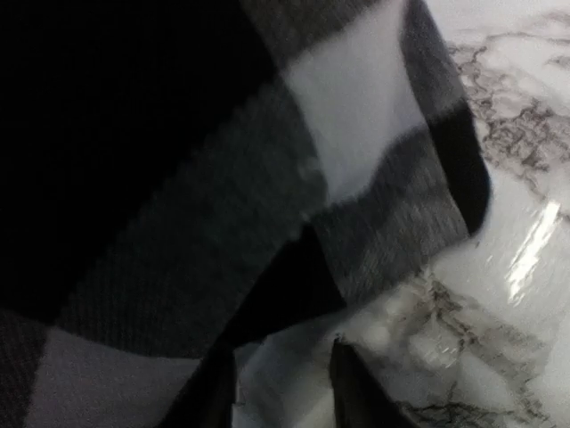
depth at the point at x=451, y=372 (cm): 7.4
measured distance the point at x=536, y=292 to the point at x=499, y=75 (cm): 7.6
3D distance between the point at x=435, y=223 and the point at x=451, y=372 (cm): 4.7
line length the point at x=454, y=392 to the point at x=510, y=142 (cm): 8.1
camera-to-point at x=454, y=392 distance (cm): 7.1
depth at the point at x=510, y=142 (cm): 7.9
